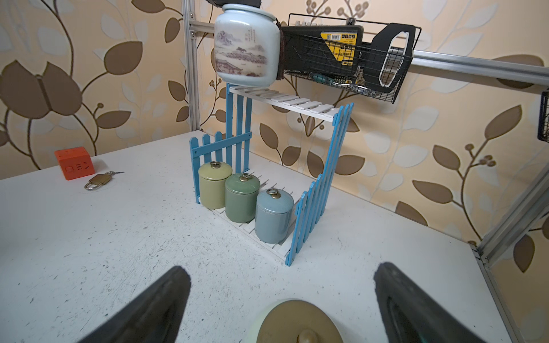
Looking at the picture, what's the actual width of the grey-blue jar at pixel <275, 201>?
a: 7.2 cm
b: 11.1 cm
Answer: a
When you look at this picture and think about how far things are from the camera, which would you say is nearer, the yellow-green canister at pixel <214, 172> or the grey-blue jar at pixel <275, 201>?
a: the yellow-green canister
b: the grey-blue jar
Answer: b
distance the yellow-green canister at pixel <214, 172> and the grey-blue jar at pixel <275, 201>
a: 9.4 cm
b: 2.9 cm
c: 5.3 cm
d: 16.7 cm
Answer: d
